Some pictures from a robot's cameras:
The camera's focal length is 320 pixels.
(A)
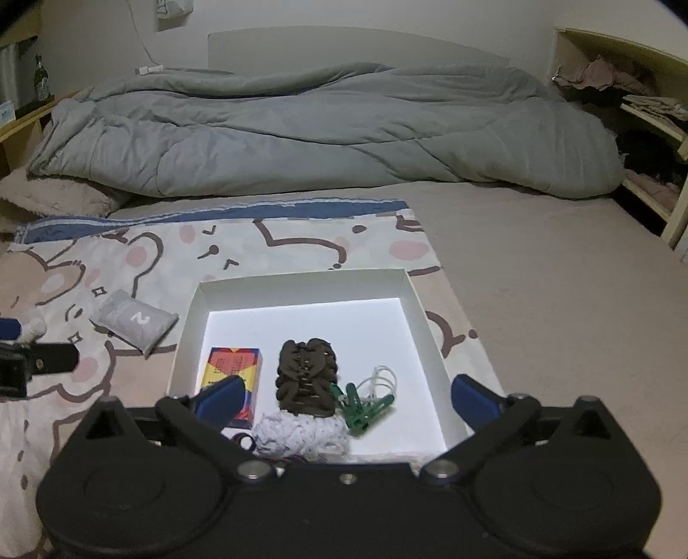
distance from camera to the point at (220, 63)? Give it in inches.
approximately 33.7 in
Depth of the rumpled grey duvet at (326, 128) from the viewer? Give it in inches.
approximately 26.0 in
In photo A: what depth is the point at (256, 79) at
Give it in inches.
approximately 30.2 in
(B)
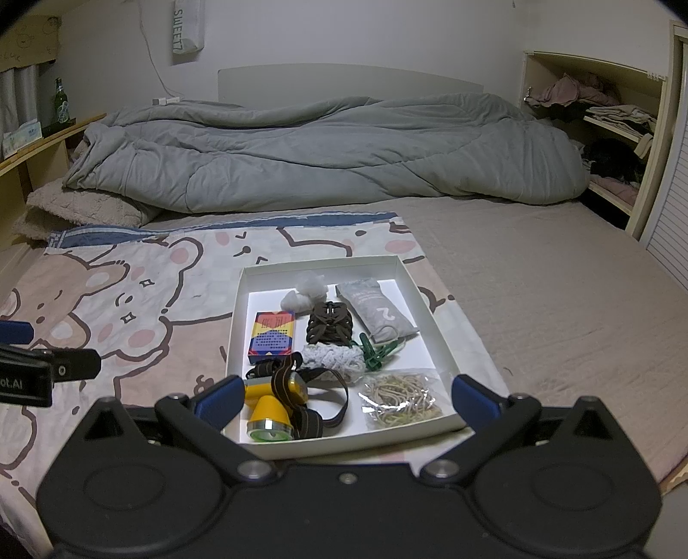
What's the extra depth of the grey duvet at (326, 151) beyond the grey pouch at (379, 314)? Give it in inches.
approximately 14.6 in
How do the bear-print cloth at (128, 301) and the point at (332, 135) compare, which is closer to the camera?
the bear-print cloth at (128, 301)
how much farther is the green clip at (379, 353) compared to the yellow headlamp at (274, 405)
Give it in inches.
approximately 3.6 in
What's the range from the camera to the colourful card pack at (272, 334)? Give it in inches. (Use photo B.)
approximately 17.2 in
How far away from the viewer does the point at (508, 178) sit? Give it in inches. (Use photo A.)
approximately 28.9 in
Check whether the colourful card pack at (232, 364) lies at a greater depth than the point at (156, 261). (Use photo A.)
no
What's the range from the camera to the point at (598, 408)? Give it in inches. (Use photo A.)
approximately 2.7 in
